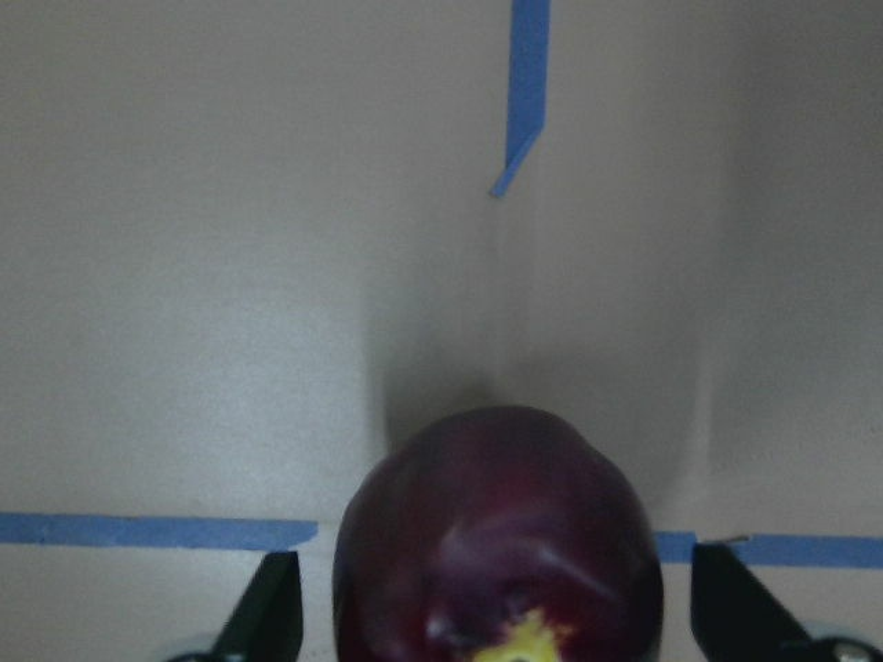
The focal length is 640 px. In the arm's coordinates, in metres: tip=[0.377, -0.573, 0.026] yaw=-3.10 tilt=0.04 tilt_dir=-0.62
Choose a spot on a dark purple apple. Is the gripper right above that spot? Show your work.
Dark purple apple: pixel (494, 544)
Spot straight below the gripper: (488, 521)
Error right in the image: about -0.001 m
Error up in the image: about 0.024 m (as if seen from straight overhead; perspective puts the point's pixel below the landing spot)
Image right, in the arm's axes = (cos(yaw), sin(yaw)) = (cos(-3.10), sin(-3.10)) = (-0.999, -0.042)
Image up, in the arm's axes = (-sin(yaw), cos(yaw)) = (0.042, -0.999)
Move = error right * image right + error up * image up = -0.001 * (-0.999, -0.042) + 0.024 * (0.042, -0.999) = (0.002, -0.024) m
New position = tip + move = (0.377, -0.573) + (0.002, -0.024) = (0.379, -0.597) m
Distance to move = sqrt(0.002^2 + (-0.024)^2) = 0.024 m
Lined up (within 0.02 m)? 0.024 >= 0.02, so no
